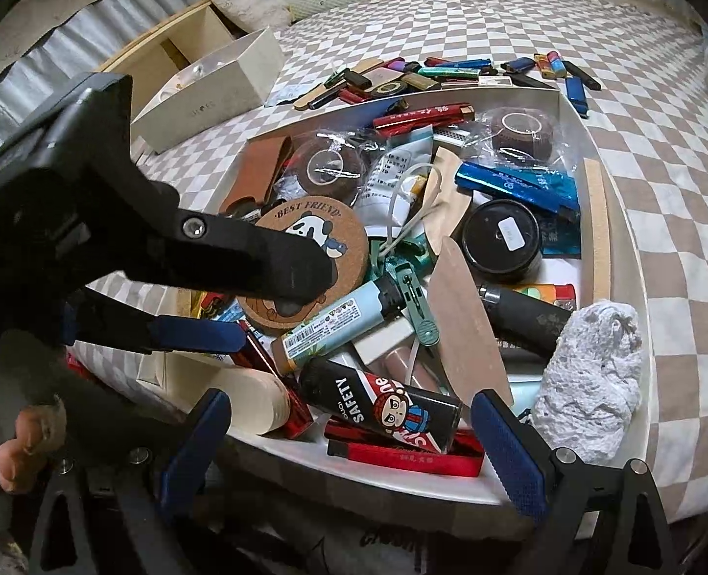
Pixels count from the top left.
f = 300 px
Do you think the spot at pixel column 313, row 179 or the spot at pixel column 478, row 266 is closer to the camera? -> spot at pixel column 478, row 266
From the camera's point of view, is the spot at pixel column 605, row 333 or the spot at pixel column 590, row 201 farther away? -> spot at pixel column 590, row 201
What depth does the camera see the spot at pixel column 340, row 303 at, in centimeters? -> 16.2
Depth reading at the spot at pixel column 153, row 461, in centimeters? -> 5.8
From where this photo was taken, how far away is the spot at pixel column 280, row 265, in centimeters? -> 7.2
